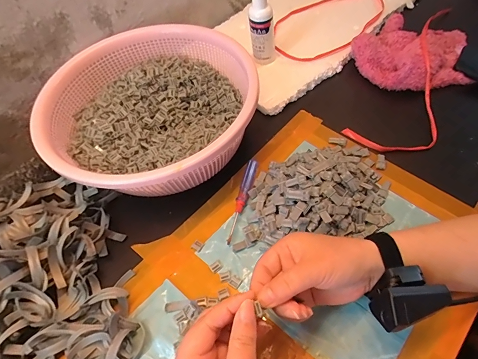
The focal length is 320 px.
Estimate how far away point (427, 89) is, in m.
0.472
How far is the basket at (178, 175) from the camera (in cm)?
43.2
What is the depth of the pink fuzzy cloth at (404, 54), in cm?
52.8
